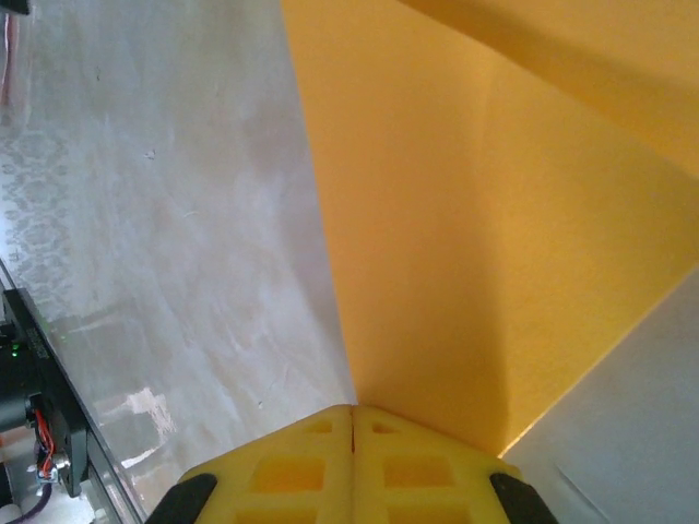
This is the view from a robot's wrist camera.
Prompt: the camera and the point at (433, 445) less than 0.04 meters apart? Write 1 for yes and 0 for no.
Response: 0

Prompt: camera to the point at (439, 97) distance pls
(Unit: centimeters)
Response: 7.0 centimeters

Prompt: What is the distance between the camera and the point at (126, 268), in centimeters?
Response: 18.5 centimeters

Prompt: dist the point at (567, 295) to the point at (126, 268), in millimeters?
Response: 178 millimeters

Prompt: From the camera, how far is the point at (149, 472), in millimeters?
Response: 201 millimeters

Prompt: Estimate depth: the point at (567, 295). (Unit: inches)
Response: 2.4 inches

